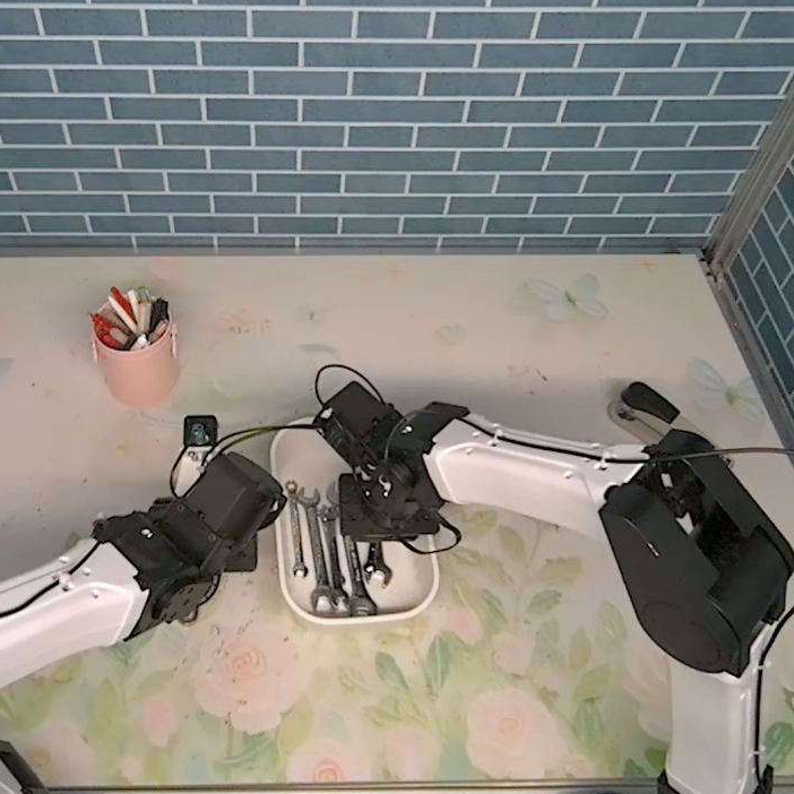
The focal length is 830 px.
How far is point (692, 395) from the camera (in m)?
1.087
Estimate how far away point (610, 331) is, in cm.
115.3
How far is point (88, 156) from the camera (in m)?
1.134
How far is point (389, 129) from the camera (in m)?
1.101
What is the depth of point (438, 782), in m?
0.796
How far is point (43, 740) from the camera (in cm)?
81.4
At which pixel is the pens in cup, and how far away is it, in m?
(134, 318), 1.032 m
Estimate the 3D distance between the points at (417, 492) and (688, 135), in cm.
71.4
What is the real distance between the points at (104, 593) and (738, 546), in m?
0.416
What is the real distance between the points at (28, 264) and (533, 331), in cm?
73.5
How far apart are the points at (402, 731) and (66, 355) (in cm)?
62.3
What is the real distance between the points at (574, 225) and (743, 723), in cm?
79.1
